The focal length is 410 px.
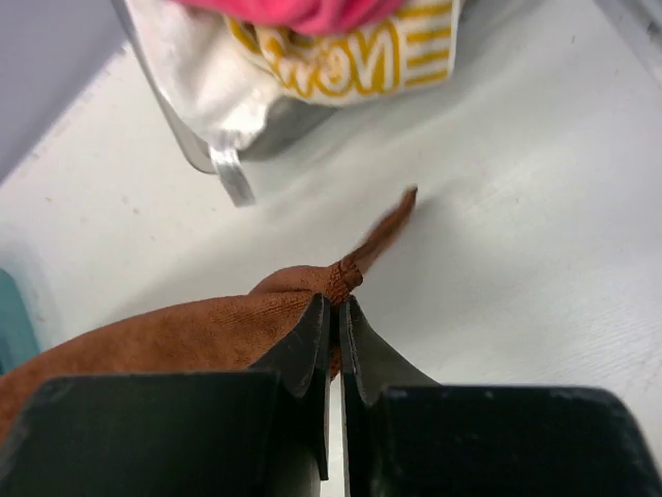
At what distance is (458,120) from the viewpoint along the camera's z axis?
37.3 centimetres

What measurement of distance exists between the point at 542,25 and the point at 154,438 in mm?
422

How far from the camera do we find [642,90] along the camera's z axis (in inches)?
12.46

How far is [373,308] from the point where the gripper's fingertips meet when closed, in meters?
0.263

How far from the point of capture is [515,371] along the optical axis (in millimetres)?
356

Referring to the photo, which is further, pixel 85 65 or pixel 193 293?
pixel 85 65

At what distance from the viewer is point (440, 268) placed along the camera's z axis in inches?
14.99

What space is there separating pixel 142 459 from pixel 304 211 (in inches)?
16.28

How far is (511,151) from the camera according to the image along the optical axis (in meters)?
0.355

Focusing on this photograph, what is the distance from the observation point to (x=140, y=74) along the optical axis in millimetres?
537

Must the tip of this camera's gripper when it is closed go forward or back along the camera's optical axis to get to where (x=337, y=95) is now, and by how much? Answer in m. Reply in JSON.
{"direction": "forward", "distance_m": 0.161}

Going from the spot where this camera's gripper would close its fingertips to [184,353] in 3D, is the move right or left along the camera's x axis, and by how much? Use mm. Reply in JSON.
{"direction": "left", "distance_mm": 83}

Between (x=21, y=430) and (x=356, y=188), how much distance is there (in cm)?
39.3

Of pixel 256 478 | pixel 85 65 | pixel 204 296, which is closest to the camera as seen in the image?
pixel 256 478

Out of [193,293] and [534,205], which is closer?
[534,205]

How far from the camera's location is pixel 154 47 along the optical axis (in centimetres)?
39.8

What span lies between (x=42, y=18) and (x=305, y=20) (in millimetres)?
407

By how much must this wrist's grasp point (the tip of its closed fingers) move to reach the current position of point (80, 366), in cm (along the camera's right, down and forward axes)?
(-16.2, 5.2, 10.5)

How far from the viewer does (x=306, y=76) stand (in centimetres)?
30.9

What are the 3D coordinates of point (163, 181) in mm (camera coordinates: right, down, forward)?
(-225, -94, 520)

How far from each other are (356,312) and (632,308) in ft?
0.996

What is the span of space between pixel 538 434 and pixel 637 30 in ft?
1.344

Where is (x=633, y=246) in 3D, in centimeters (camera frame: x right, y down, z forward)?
(23.4, -0.6, 32.0)

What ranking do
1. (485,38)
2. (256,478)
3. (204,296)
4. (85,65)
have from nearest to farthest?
(256,478), (485,38), (204,296), (85,65)

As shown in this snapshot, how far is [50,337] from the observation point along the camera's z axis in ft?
2.034

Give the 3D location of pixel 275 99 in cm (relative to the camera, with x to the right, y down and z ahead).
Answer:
(-5.5, -13.3, 34.8)

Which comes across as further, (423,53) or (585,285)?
(585,285)
